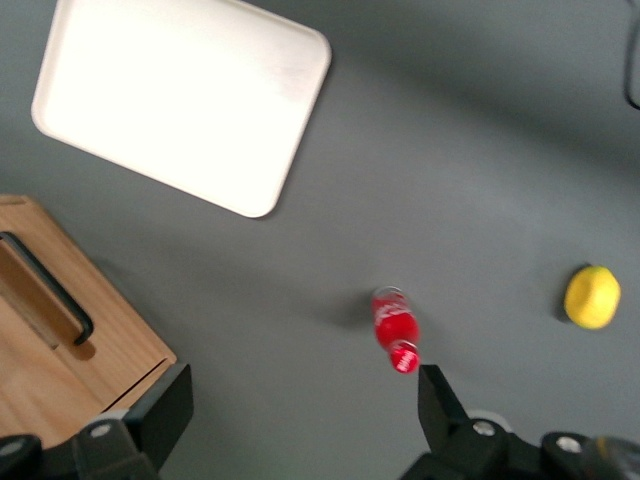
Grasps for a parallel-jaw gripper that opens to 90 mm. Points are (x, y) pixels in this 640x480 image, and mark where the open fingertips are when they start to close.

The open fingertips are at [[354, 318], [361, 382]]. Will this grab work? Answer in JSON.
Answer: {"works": false, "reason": "misses"}

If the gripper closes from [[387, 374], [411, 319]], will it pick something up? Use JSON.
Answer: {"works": true}

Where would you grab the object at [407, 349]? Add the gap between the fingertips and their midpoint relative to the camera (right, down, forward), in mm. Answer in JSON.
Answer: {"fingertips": [[379, 367], [430, 337]], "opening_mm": 64, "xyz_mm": [85, 120, 412]}

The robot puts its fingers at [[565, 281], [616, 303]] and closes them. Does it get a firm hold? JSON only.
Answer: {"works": true}

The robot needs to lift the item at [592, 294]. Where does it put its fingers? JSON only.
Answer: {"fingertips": [[556, 294], [621, 300]]}

